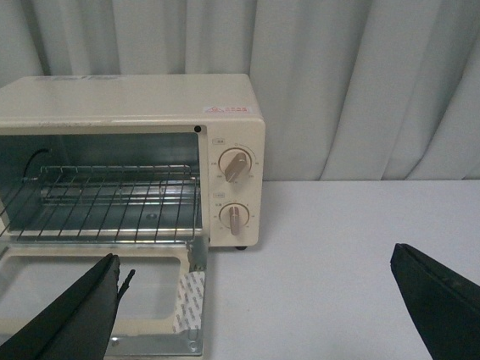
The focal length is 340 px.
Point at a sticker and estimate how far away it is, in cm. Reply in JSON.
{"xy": [186, 319], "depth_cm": 34.5}
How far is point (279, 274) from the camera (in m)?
0.436
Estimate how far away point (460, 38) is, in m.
0.469
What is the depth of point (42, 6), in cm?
47.1
